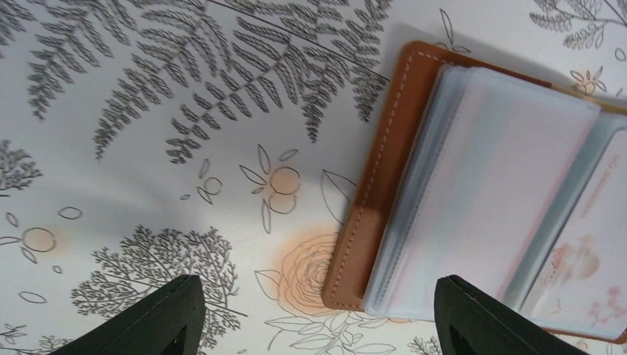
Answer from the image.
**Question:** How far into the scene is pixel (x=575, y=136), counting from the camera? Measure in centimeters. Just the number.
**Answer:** 11.1

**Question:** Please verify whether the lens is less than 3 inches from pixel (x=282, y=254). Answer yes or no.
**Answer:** No.

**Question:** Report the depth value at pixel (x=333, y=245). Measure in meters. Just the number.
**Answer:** 0.124

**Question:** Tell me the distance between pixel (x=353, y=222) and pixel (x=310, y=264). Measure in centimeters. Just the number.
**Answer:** 2.4

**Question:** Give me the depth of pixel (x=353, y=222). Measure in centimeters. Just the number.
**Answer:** 11.9

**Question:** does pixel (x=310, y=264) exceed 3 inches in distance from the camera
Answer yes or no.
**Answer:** Yes.

